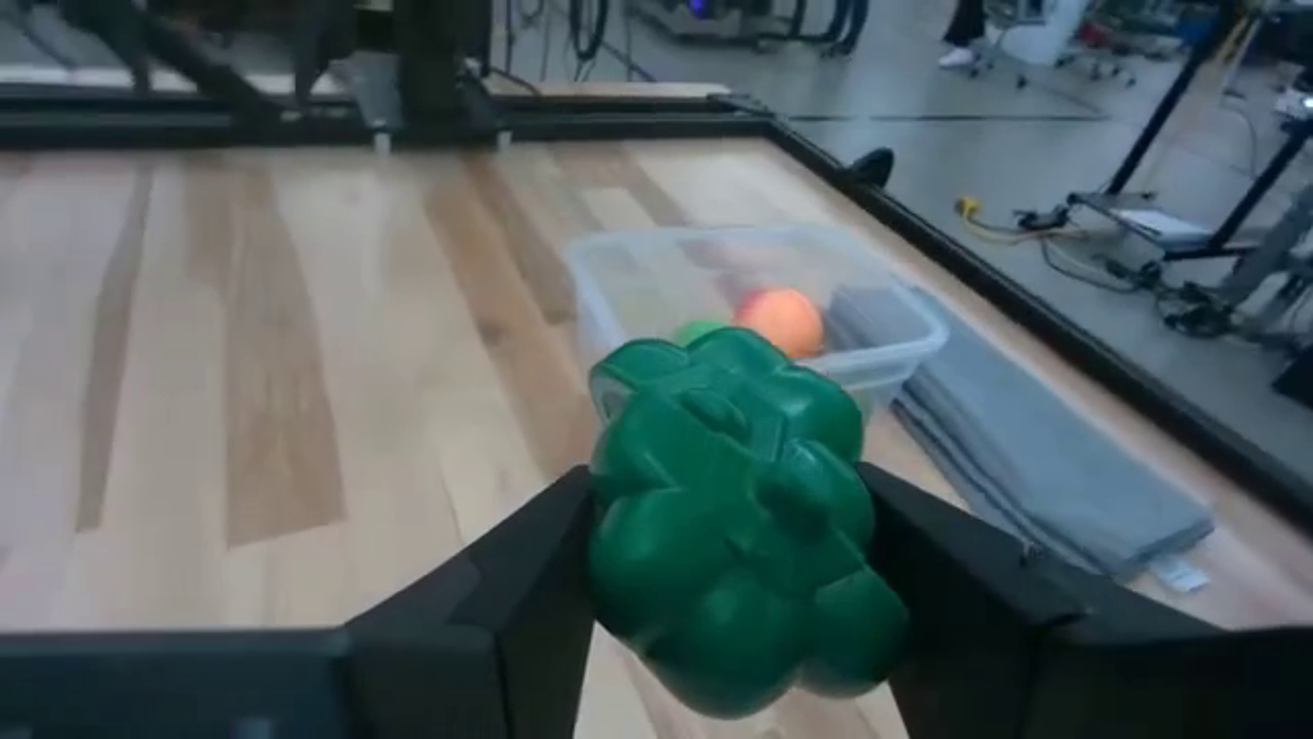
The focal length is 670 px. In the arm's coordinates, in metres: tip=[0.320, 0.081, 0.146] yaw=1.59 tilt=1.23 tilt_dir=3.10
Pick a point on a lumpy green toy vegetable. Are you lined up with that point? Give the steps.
Lumpy green toy vegetable: pixel (743, 512)
Spot straight below the gripper: (723, 488)
Gap right in the picture ≈ -0.004 m
Gap up in the picture ≈ -0.021 m
Picture right, in the arm's axes = (cos(yaw), sin(yaw)) = (cos(1.59), sin(1.59)) = (-0.019, 1.000)
Picture up, in the arm's axes = (-sin(yaw), cos(yaw)) = (-1.000, -0.019)
Move = gap right * picture right + gap up * picture up = -0.004 * (-0.019, 1.000) + (-0.021) * (-1.000, -0.019) = (0.021, -0.004) m
Goal = tip + move = (0.320, 0.081) + (0.021, -0.004) = (0.341, 0.077) m
Length of the move = sqrt(0.021^2 + (-0.004)^2) = 0.021 m
Lined up (within 0.02 m)? 0.021 >= 0.02, so no
